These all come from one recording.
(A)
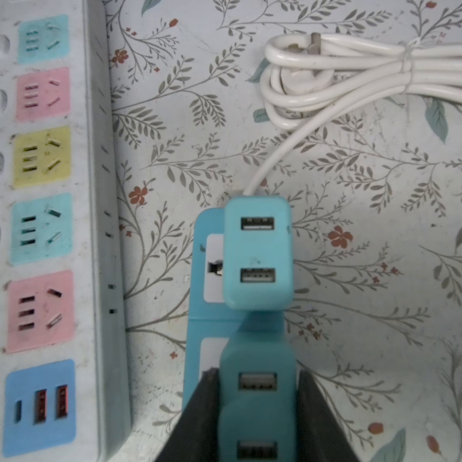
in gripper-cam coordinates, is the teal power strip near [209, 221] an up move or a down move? Up
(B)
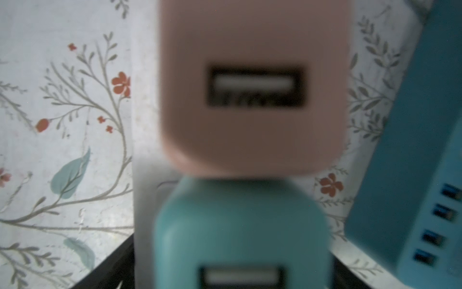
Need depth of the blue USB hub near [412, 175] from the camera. 81 millimeters
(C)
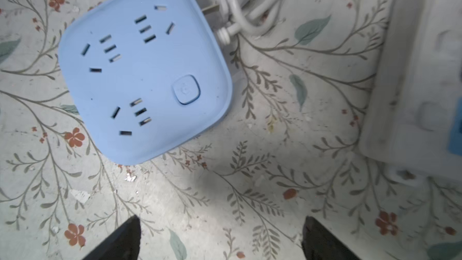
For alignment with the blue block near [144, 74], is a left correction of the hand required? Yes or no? Yes
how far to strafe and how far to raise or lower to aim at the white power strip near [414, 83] Right: 120 millimeters, up: 61 millimeters
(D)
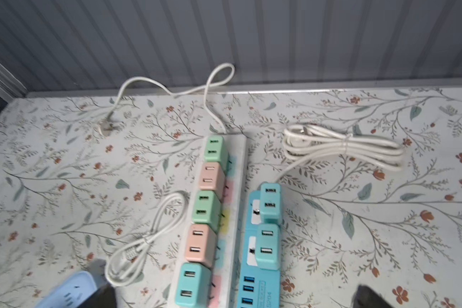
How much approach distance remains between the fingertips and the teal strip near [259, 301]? 117 millimeters
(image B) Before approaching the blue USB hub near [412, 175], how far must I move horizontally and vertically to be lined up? Right: 96 millimeters, up: 37 millimeters
